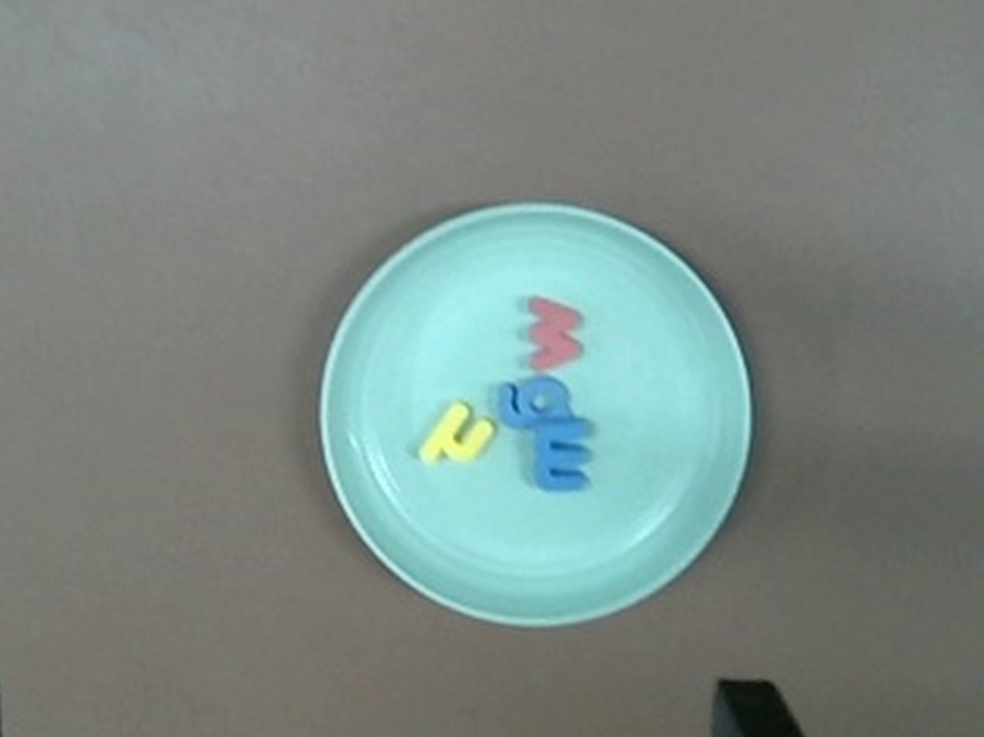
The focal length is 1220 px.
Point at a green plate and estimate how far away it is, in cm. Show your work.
Position in the image: (504, 548)
Opposite edges: (323, 413), (751, 413)
Size in pixels = 751 - 323 = 428 px
True size ≈ 20.0 cm
Depth = focal length * true size / size in pixels = 1220 * 20.0 / 428 = 57.0 cm
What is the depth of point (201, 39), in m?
0.58
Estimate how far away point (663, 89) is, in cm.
57.5
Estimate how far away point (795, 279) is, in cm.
58.1
